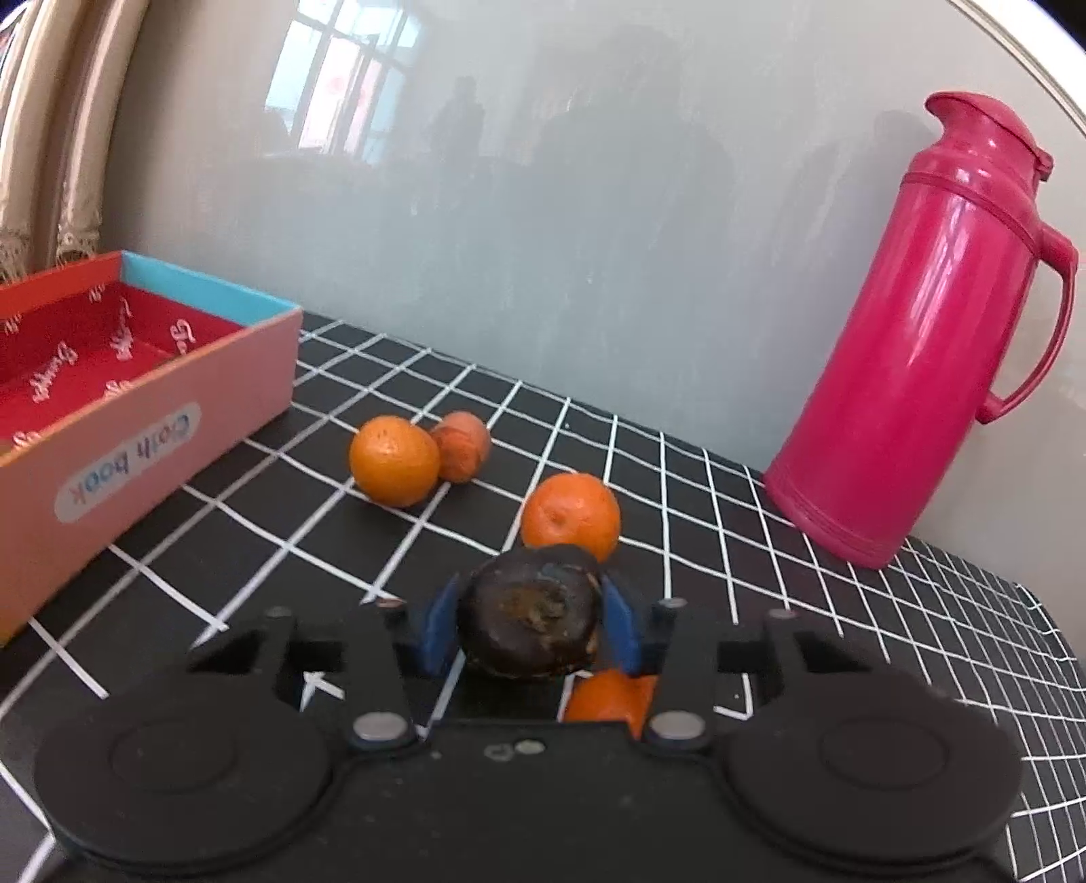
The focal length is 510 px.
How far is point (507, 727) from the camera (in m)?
0.057
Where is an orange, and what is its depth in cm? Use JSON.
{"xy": [394, 462], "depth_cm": 20.2}
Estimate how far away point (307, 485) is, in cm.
21.2
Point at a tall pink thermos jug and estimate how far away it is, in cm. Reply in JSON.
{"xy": [917, 340], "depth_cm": 25.9}
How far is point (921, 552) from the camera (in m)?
0.374
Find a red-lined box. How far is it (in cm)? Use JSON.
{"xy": [157, 422], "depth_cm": 14.9}
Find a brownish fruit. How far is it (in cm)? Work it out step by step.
Location: (462, 445)
Edge pixels: (455, 411), (470, 480)
Size in pixels = √((470 - 455)² + (480 - 411)²) = 71 px
Real size ≈ 3.5 cm
Depth = focal length × real size / size in pixels = 510 × 3.5 / 71 = 25.1 cm
